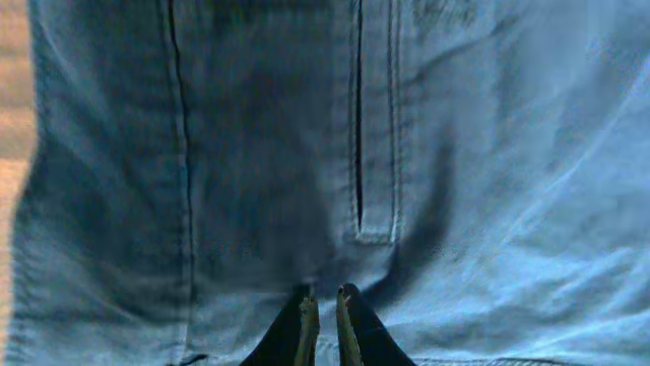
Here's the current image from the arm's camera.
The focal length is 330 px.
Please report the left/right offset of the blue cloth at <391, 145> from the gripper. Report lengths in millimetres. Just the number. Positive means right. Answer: +21
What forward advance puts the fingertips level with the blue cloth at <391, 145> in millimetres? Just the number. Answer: 27
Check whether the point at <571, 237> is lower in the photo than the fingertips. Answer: no
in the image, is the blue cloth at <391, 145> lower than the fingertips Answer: no
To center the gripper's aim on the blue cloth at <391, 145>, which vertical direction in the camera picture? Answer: up
